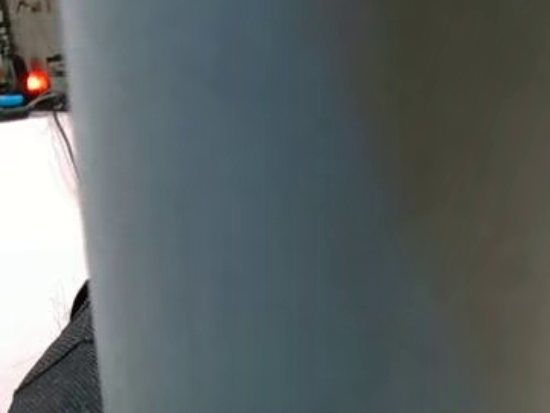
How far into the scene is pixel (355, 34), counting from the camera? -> 0.042 m
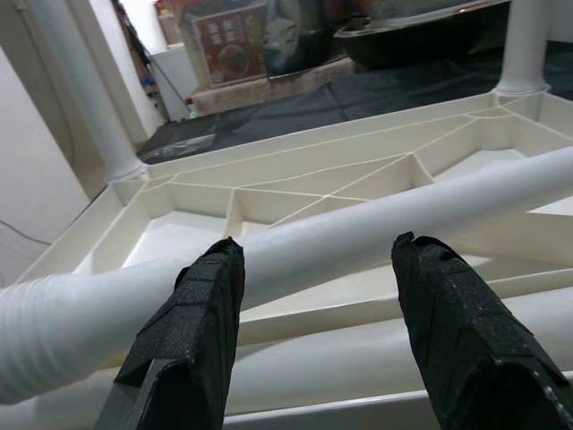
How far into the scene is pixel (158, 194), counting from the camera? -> 0.373 m
